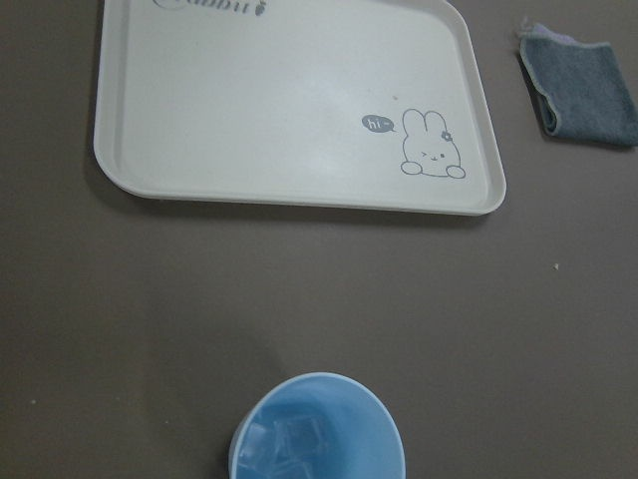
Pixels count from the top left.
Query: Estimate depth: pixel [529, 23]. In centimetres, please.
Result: 50.2 cm.
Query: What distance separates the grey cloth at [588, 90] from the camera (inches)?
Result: 18.8 in.
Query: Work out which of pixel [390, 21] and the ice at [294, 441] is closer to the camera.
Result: The ice at [294, 441].
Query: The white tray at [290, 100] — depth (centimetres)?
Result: 37.5 cm.
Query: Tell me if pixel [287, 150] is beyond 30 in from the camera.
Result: No.
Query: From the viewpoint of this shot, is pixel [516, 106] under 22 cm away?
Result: No.
